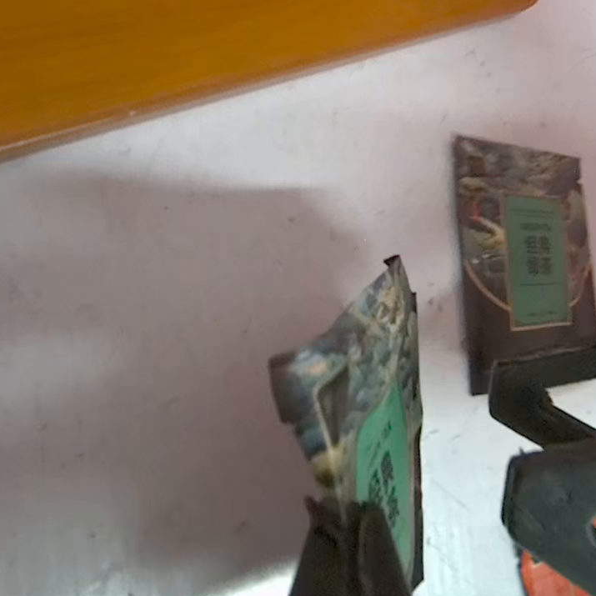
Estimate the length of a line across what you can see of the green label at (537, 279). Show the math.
Actual span ≈ 4.9 cm
Edge pixels: (531, 197), (541, 326)
Span in pixels = √((541 - 531)² + (326 - 197)²) = 129 px
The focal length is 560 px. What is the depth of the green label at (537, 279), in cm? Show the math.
Distance = focal length · actual span / span in pixels = 560 · 4.9 / 129 = 21.3 cm
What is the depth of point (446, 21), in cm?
20.7
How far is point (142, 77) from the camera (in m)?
0.136
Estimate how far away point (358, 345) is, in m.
0.096
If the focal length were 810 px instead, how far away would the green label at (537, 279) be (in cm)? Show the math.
Distance = focal length · actual span / span in pixels = 810 · 4.9 / 129 = 30.8 cm
